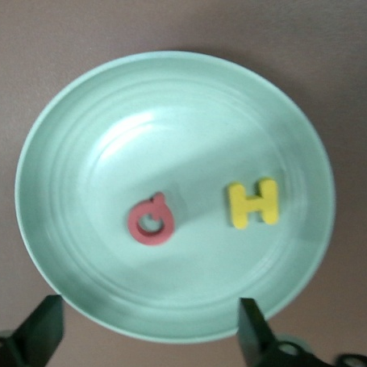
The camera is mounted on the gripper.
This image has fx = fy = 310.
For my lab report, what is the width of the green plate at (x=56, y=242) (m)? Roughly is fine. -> 0.19 m
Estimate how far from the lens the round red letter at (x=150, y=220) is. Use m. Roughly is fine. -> 0.22 m
